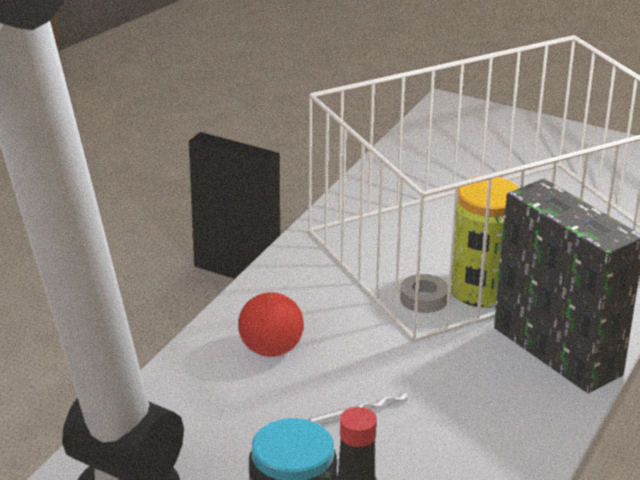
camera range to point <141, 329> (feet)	10.2
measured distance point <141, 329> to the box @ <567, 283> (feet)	5.3
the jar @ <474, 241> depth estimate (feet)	5.8
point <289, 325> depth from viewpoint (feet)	5.5
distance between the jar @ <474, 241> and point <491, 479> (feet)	1.1
